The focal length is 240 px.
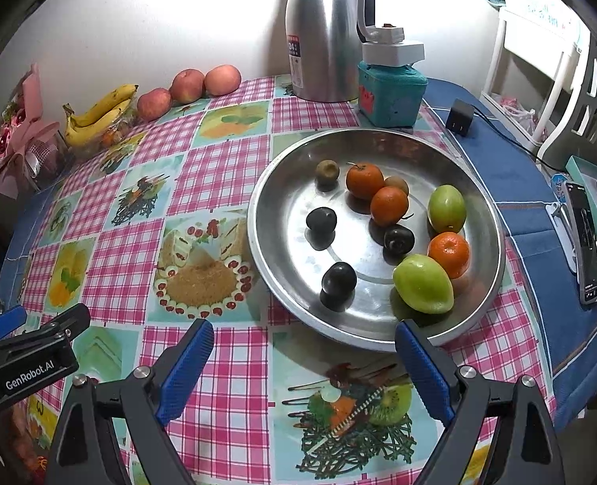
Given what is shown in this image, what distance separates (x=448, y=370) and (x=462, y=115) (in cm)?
35.6

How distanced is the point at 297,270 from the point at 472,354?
15.9 centimetres

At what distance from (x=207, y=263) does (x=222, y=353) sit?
3.25 inches

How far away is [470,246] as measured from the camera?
187 millimetres

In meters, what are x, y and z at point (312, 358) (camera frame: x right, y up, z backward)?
(0.010, -0.082, -0.157)

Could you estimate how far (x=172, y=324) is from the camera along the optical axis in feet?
0.597

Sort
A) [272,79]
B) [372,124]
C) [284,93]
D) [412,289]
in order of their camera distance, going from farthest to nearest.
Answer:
[272,79] → [284,93] → [372,124] → [412,289]

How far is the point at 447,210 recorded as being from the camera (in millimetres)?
180

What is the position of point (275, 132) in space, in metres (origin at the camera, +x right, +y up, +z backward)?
(-0.031, 0.148, -0.302)

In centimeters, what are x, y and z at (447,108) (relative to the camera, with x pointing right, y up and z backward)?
(26.6, 24.7, -33.1)

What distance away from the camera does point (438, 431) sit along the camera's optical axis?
0.356ft

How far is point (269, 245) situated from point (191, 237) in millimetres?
93

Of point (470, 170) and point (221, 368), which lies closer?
point (221, 368)

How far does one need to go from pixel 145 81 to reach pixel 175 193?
38.7 cm

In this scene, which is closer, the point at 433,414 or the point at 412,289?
the point at 433,414

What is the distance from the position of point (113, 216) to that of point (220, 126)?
203 millimetres

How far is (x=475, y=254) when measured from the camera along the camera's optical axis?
0.179 m

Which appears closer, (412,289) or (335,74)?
(412,289)

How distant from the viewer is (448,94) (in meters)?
0.368

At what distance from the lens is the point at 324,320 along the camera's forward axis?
0.149 m

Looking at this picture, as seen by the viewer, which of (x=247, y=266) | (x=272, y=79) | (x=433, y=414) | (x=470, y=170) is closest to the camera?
(x=433, y=414)

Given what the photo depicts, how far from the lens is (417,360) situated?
0.077 m

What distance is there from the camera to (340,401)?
13.4 centimetres
